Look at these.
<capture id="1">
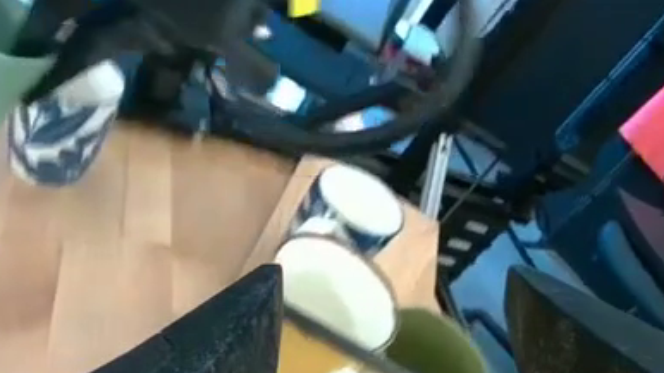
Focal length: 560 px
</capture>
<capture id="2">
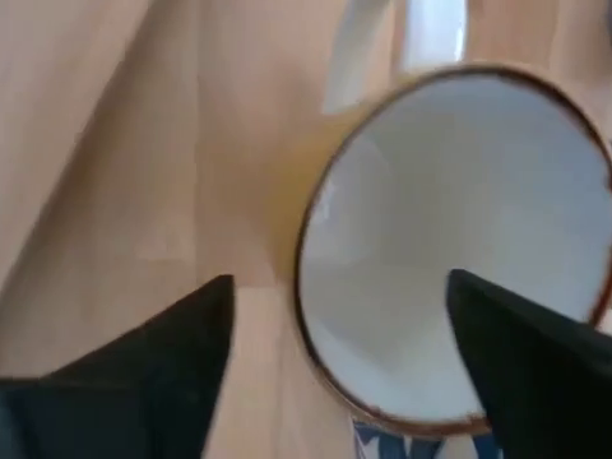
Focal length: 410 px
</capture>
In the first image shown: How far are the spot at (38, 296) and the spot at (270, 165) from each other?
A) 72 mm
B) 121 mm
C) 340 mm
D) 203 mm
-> C) 340 mm
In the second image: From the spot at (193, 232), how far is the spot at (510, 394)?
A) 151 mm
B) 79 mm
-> A) 151 mm
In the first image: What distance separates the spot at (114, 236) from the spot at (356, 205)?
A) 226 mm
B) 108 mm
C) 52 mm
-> A) 226 mm
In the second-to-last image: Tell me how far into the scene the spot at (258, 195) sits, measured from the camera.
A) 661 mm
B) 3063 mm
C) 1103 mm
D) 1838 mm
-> A) 661 mm
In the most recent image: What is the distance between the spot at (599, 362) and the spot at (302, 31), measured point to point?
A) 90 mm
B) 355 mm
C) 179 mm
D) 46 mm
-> C) 179 mm
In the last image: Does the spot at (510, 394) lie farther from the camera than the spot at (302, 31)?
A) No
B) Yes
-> A) No
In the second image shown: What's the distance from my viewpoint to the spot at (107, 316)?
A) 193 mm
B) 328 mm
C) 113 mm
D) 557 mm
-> A) 193 mm
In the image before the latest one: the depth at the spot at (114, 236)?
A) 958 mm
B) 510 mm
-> B) 510 mm
